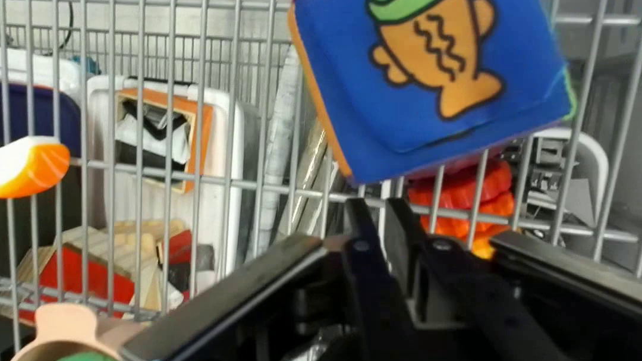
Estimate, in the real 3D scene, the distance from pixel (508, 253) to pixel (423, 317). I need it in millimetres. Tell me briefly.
As the crow flies, pixel (508, 253) to pixel (423, 317) is 30 millimetres.
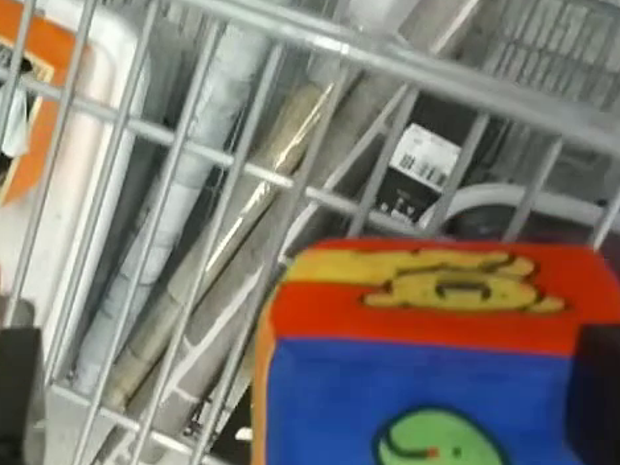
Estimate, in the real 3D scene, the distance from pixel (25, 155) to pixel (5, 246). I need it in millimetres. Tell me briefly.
As the crow flies, pixel (25, 155) to pixel (5, 246) is 103 millimetres.
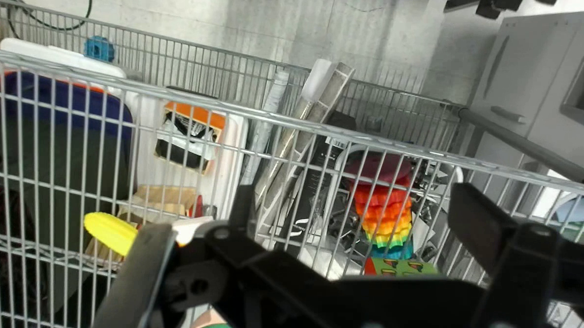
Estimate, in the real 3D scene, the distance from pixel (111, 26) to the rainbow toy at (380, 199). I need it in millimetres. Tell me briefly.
As the crow flies, pixel (111, 26) to the rainbow toy at (380, 199) is 916 millimetres.
